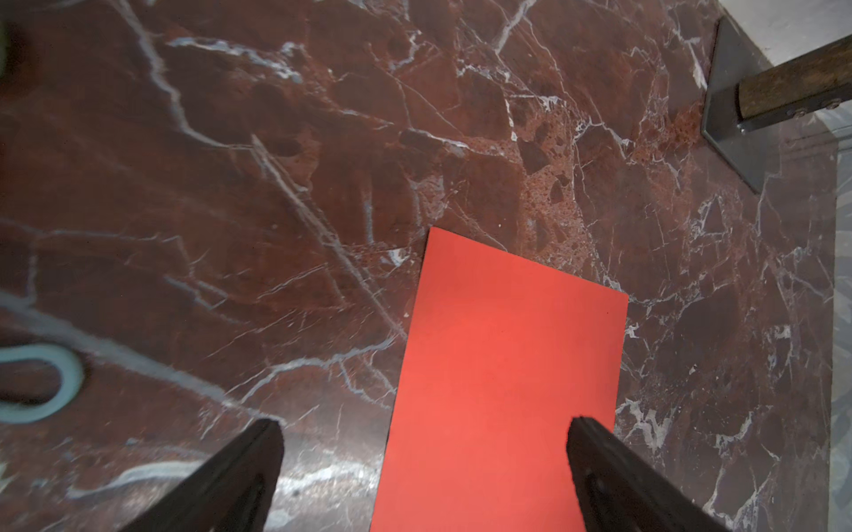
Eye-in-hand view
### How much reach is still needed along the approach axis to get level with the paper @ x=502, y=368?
~0.090 m

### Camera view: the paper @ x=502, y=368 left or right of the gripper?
right

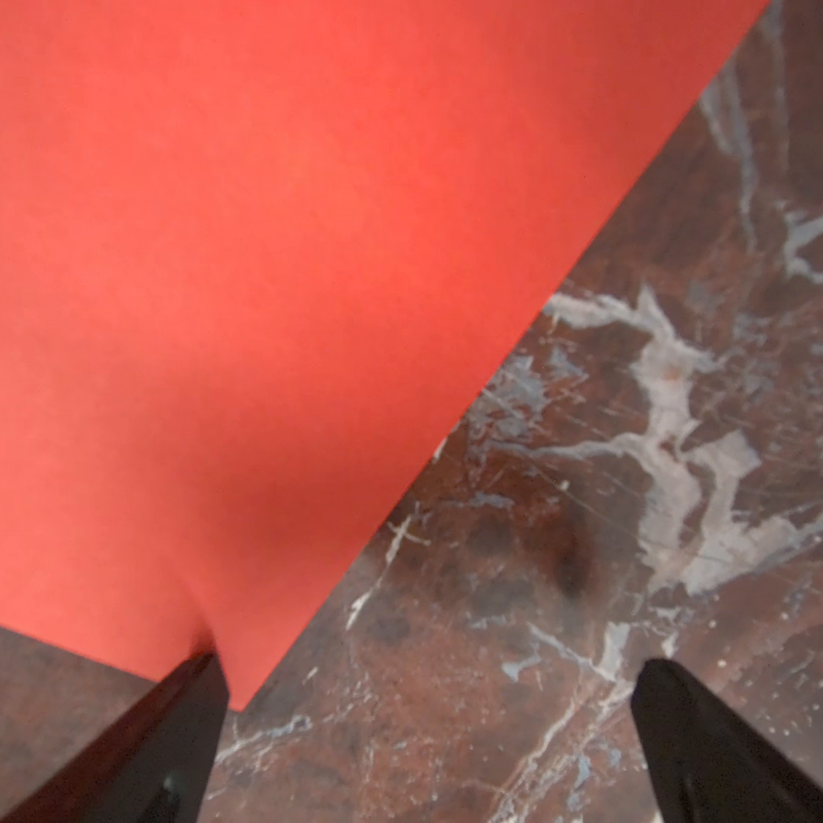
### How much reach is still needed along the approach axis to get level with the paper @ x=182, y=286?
~0.007 m

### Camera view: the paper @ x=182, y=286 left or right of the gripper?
left

